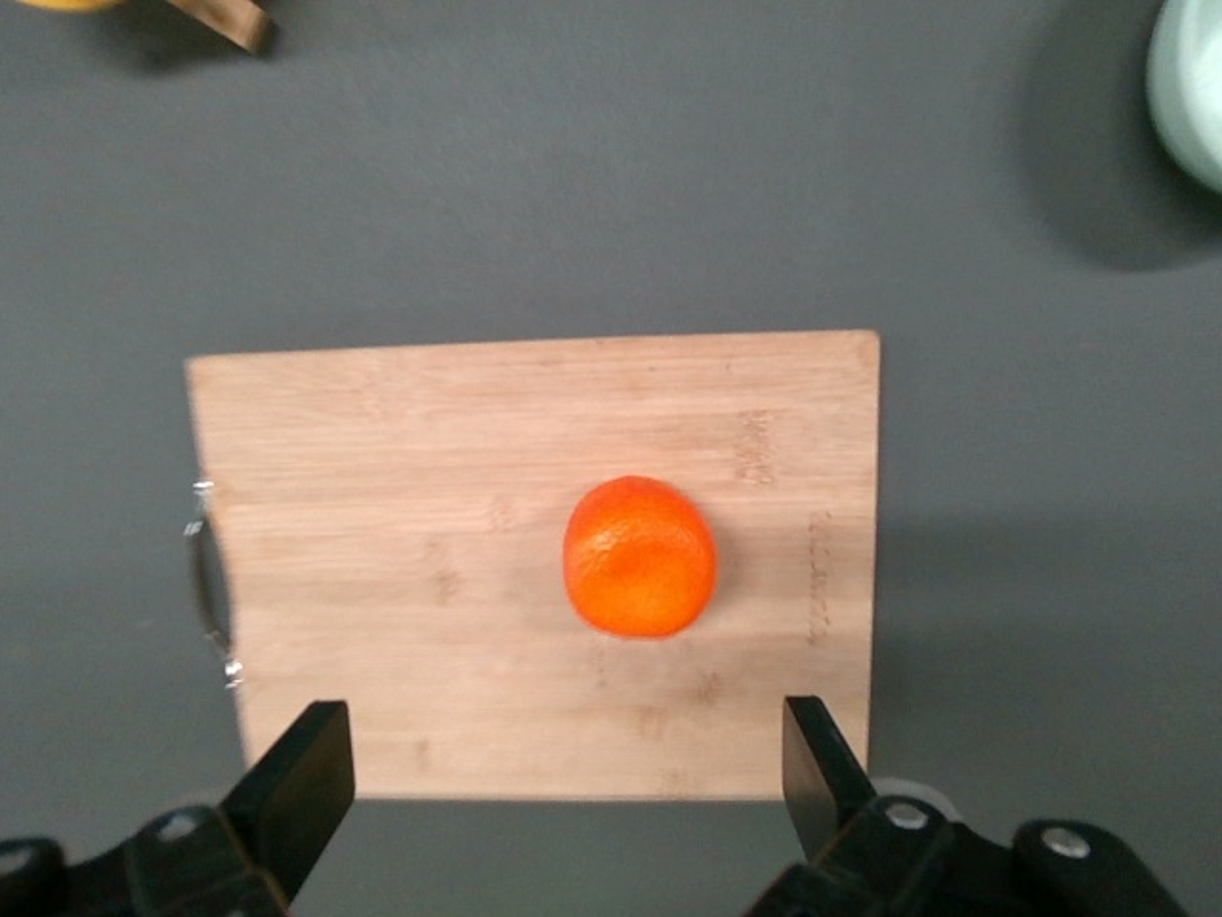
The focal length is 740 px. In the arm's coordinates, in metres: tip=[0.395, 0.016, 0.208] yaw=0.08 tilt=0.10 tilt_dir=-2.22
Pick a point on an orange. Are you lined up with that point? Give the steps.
Orange: pixel (638, 543)
Where the gripper would land: (616, 559)
Error right in the image ≈ 0.010 m
Error up in the image ≈ 0.006 m
Image right, in the arm's axes = (cos(yaw), sin(yaw)) = (cos(0.08), sin(0.08)) = (0.997, 0.080)
Image up, in the arm's axes = (-sin(yaw), cos(yaw)) = (-0.080, 0.997)
Move = error right × image right + error up × image up = 0.010 × (0.997, 0.080) + 0.006 × (-0.080, 0.997) = (0.009, 0.007) m
New position = tip + move = (0.395, 0.016) + (0.009, 0.007) = (0.404, 0.023) m
Distance to move = √(0.009² + 0.007²) = 0.011 m
Lined up (within 0.02 m)? 0.011 < 0.02, so yes
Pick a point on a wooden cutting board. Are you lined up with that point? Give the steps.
Wooden cutting board: pixel (396, 486)
Where the gripper would land: (616, 559)
Error right in the image ≈ -0.113 m
Error up in the image ≈ 0.020 m
Image right, in the arm's axes = (cos(yaw), sin(yaw)) = (cos(0.08), sin(0.08)) = (0.997, 0.080)
Image up, in the arm's axes = (-sin(yaw), cos(yaw)) = (-0.080, 0.997)
Move = error right × image right + error up × image up = -0.113 × (0.997, 0.080) + 0.020 × (-0.080, 0.997) = (-0.114, 0.011) m
New position = tip + move = (0.395, 0.016) + (-0.114, 0.011) = (0.281, 0.027) m
Distance to move = √((-0.114)² + 0.011²) = 0.115 m
Lined up (within 0.02 m)? 0.115 ≥ 0.02, so no
